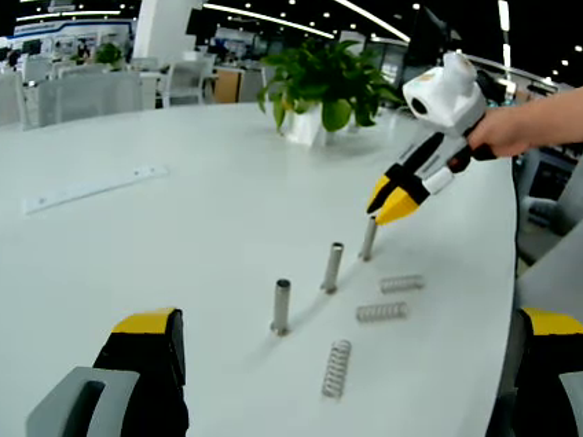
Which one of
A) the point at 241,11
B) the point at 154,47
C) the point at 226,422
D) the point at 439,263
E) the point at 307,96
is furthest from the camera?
the point at 241,11

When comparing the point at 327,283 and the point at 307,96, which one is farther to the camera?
the point at 307,96

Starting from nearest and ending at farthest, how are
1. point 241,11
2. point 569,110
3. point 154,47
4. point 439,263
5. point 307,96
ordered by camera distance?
point 569,110 → point 439,263 → point 307,96 → point 154,47 → point 241,11

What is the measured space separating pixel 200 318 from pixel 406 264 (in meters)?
0.258

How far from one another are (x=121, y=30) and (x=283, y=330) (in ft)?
22.326

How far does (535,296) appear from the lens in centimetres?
27.1

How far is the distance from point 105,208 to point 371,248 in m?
0.385

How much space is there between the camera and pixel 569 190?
3.606 ft

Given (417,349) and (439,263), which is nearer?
(417,349)

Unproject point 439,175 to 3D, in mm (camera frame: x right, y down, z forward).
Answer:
(151, -43, 270)

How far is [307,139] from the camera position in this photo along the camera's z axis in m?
0.764

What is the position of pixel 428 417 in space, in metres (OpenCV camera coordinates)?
(0.097, 0.161, 0.172)

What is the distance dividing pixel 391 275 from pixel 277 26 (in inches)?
249.92

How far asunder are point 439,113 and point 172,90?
2991 millimetres

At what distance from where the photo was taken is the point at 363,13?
4677 millimetres

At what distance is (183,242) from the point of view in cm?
34.2

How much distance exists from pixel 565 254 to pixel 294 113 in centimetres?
69.2

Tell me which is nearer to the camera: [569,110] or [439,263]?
[569,110]

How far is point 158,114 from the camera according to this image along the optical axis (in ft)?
3.009

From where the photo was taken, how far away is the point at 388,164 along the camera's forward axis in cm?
73.9

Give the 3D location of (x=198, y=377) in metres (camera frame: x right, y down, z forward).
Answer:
(-0.077, 0.123, 0.196)

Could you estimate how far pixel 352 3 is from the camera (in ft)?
14.629

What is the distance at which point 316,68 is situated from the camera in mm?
630
